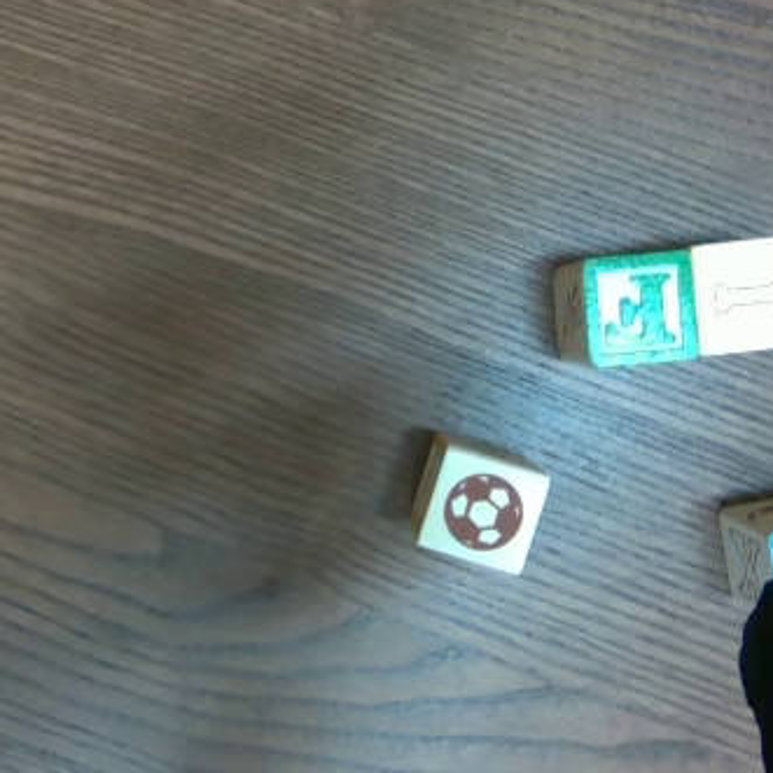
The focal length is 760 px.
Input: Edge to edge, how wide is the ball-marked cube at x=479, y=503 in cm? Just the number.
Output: 3.3
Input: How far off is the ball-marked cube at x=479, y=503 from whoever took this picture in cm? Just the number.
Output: 21.1
